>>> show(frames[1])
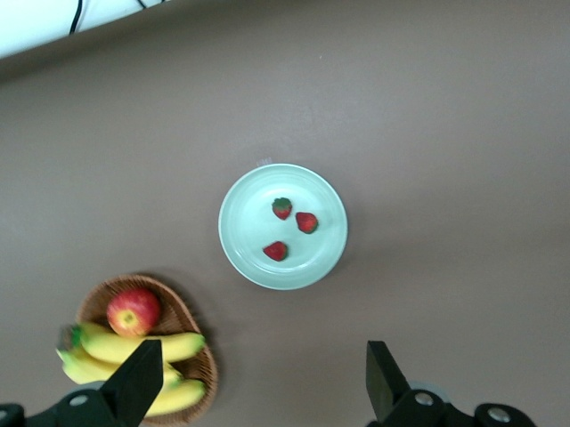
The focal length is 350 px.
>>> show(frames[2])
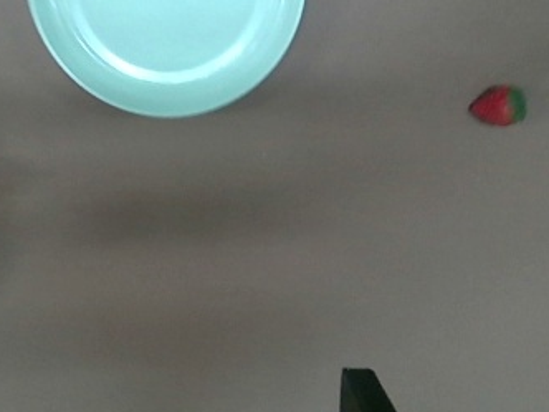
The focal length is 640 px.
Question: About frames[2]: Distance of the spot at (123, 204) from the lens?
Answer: 51.0 cm

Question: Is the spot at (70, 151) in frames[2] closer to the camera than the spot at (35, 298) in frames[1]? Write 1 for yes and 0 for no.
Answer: 1

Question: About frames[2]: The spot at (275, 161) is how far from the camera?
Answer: 51.3 cm

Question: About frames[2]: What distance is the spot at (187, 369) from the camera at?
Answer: 57.3 cm

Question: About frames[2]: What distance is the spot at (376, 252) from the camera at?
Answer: 55.4 cm

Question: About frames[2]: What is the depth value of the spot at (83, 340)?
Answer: 55.1 cm

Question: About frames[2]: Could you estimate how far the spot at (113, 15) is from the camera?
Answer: 44.8 cm

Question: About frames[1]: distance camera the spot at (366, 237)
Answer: 54.6 cm

